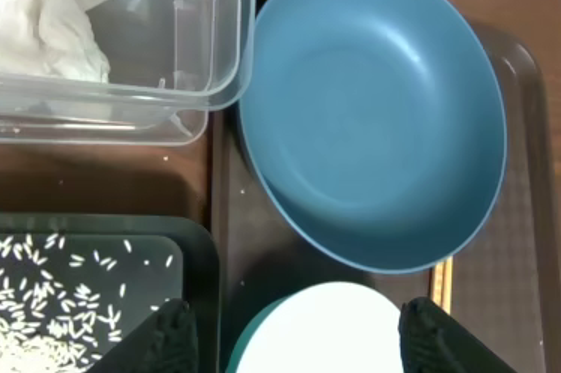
end effector to the brown tray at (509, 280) axial: 237 mm
the brown tray L-R distance from jaws: 174 mm to the right
